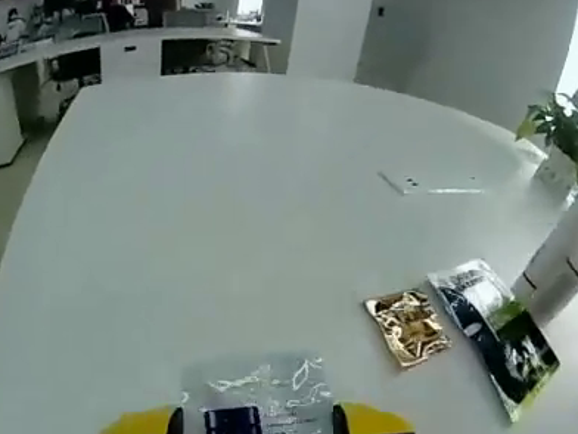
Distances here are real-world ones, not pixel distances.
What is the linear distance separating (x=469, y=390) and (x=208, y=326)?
203 millimetres

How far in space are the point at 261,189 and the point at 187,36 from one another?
6.311ft

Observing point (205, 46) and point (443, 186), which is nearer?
point (443, 186)

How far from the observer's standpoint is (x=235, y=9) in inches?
172.00

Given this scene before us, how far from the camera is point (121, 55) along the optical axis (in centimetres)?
152.0

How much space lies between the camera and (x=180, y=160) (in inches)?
13.96

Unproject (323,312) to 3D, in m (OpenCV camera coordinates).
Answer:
(0.026, 0.068, 0.218)

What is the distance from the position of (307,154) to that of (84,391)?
1.222ft

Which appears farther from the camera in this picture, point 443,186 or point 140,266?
point 443,186

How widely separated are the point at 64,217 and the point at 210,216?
14.8cm

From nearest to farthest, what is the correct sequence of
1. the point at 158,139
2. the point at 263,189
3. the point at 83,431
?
the point at 83,431 → the point at 263,189 → the point at 158,139

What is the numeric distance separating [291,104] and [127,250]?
0.47 m

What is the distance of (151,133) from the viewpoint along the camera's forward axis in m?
0.41

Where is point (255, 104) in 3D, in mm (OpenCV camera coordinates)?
(-58, -216, 564)

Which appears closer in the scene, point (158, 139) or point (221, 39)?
point (158, 139)

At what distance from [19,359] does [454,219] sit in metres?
0.47

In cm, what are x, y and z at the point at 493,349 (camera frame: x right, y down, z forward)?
(18.4, 10.4, 21.2)

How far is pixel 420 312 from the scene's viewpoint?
23.3cm

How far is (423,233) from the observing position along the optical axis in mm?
327

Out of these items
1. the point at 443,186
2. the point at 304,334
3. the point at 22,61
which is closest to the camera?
the point at 304,334

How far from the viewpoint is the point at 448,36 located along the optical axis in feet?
7.23

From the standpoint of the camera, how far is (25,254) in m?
0.20

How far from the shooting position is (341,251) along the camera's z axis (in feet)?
0.90
